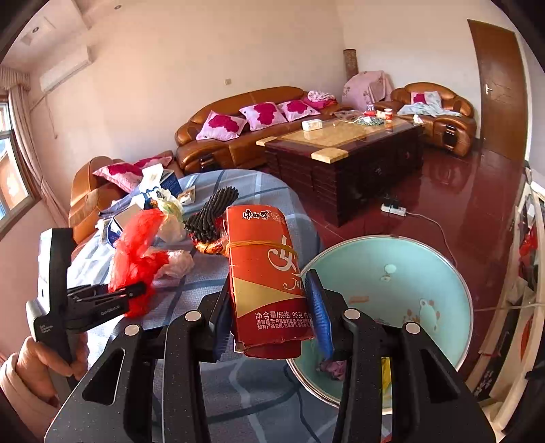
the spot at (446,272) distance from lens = 18.7 centimetres.
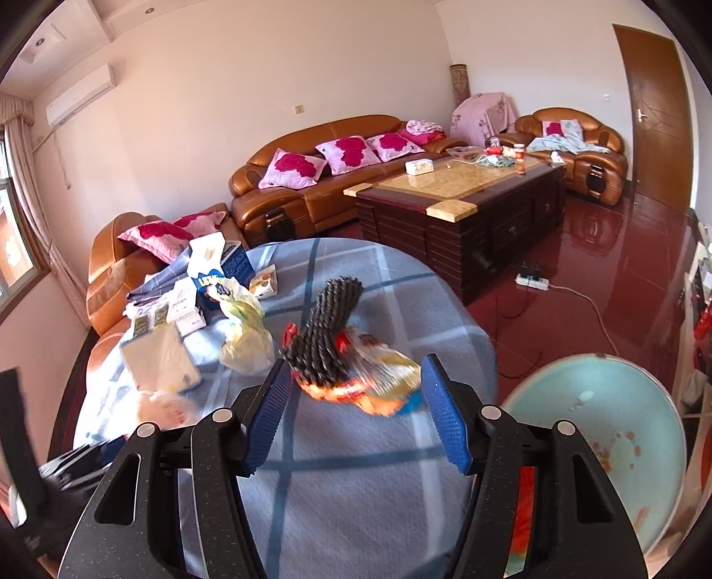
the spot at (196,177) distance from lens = 216.3 centimetres.
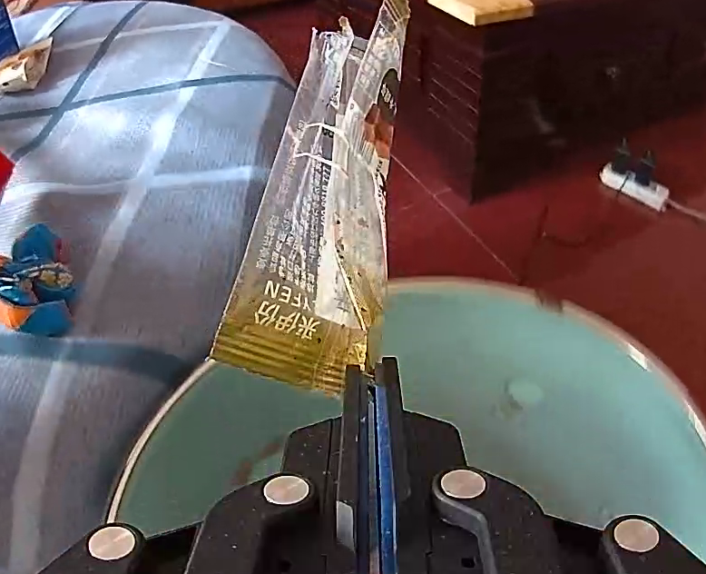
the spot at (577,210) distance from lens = 113.1 centimetres.
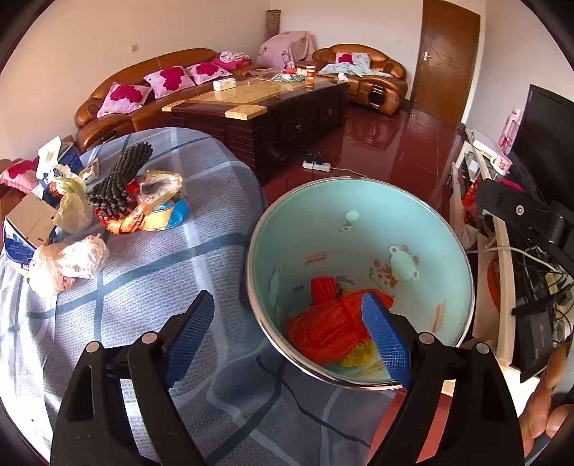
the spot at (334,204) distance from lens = 26.5 centimetres.
